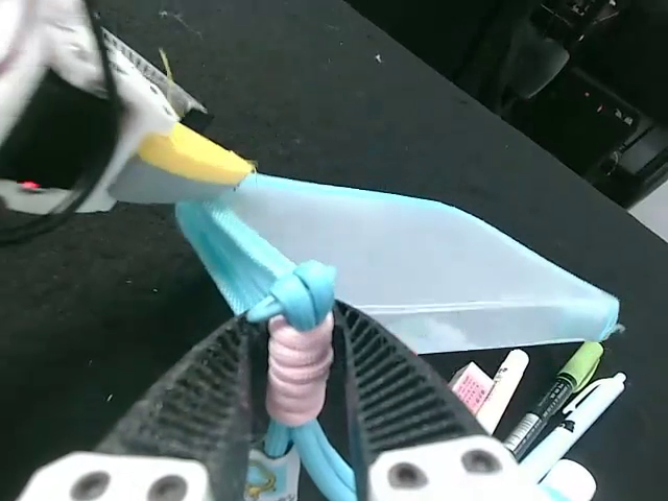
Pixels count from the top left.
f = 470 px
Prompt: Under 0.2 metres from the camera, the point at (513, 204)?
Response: no

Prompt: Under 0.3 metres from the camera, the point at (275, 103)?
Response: no

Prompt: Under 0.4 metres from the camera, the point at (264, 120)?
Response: yes

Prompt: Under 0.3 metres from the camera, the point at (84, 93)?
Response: yes

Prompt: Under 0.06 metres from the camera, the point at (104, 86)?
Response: no

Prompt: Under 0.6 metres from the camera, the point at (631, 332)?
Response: yes

